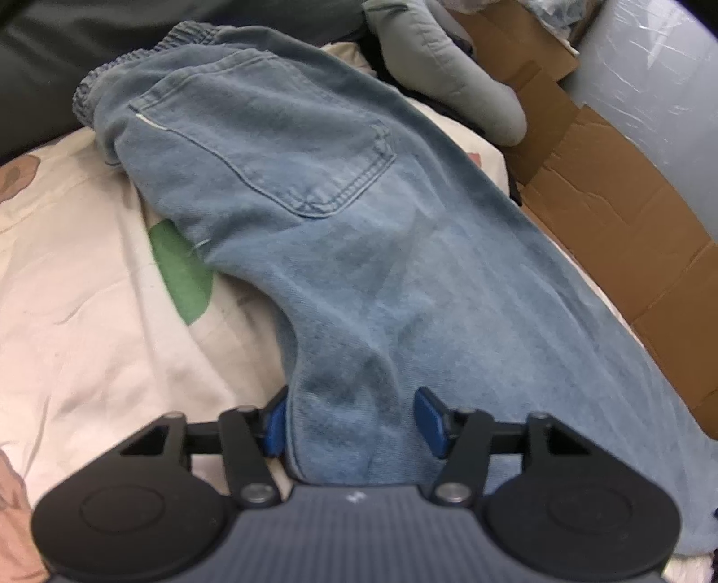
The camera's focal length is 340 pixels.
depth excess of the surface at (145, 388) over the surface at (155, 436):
3.7cm
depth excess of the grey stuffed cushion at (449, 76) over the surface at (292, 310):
10.6cm
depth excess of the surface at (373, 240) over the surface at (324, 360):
4.2cm
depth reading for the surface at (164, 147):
13.9cm
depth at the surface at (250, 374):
12.7cm
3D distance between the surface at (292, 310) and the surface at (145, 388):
7.1cm
